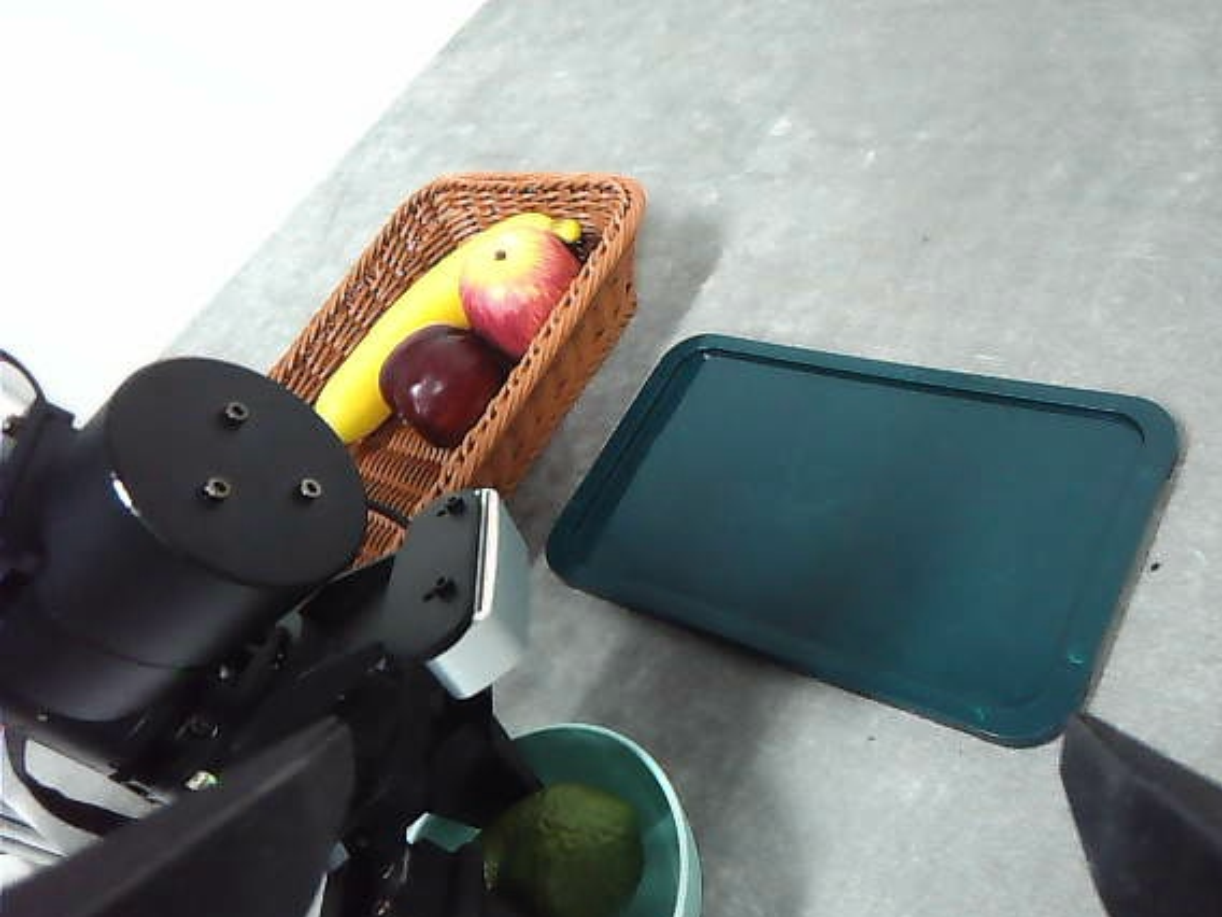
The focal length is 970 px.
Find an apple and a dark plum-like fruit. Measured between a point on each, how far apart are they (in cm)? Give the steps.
Apple: pixel (519, 287), depth: about 52.2 cm
Dark plum-like fruit: pixel (435, 382), depth: about 51.4 cm
Difference across the image: about 6.7 cm
Depth difference = 52.2 - 51.4 = 0.8 cm
Straight-line distance = sqrt(difference across the image^2 + depth difference^2) = sqrt(6.7^2 + 0.8^2) = 6.7 cm
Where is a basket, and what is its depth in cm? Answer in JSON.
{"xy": [549, 356], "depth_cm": 49.6}
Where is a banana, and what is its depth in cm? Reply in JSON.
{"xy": [420, 323], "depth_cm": 57.0}
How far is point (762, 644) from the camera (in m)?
0.417
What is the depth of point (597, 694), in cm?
44.1
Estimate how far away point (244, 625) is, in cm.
22.5
